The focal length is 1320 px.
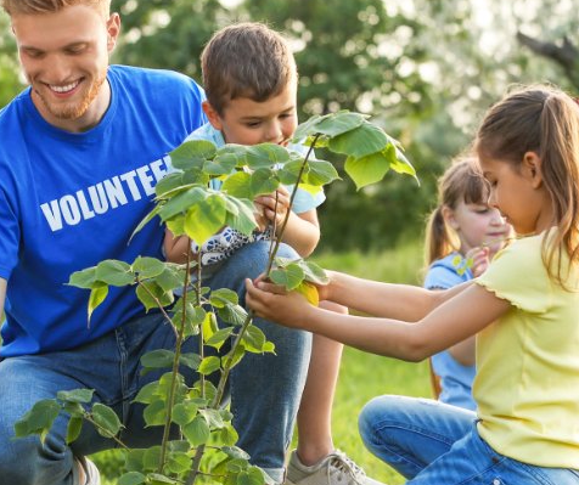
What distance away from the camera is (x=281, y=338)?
11.9 ft

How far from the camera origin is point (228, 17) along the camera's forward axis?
12.8m

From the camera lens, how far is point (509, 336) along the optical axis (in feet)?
10.7

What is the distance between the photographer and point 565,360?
3.23 m

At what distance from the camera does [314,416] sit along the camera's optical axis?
422 centimetres

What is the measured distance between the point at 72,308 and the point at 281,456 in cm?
73

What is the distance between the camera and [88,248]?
3.77m

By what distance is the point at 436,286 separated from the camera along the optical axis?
4784 mm

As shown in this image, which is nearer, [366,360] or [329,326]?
[329,326]

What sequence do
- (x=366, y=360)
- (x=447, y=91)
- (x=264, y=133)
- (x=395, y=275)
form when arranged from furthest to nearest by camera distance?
1. (x=447, y=91)
2. (x=395, y=275)
3. (x=366, y=360)
4. (x=264, y=133)

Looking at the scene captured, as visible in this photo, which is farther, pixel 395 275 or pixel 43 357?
pixel 395 275

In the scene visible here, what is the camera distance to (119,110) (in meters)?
3.90

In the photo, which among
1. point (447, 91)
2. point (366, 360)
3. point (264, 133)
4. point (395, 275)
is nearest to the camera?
point (264, 133)

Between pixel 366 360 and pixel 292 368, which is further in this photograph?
pixel 366 360

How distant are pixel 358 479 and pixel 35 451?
116cm

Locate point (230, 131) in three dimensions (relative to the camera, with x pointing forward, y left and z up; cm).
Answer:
(364, 16, 31)

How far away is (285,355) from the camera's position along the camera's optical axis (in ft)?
11.9

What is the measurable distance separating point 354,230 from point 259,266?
10.3 m

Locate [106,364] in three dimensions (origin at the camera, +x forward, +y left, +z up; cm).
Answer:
(383, 53, -35)

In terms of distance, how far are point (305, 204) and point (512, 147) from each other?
2.22 ft

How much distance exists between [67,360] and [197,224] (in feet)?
4.13

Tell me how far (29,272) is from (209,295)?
0.81 meters

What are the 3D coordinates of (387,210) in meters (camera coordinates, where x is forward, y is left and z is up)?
(14.07, -1.04, 0.34)
